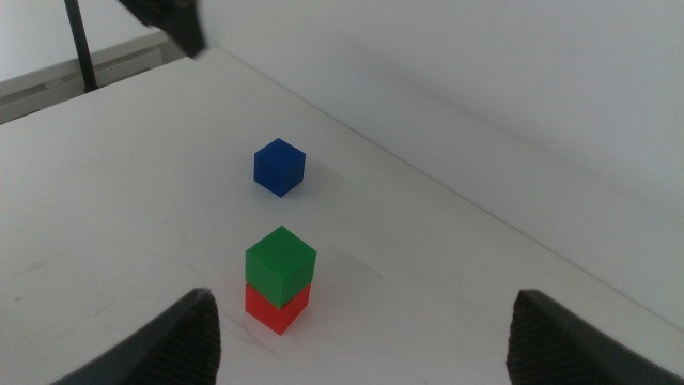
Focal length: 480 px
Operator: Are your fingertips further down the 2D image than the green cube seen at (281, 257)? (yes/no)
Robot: yes
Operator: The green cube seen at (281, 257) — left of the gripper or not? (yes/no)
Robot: yes
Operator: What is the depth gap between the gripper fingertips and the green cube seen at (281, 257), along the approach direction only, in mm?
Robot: 316 mm
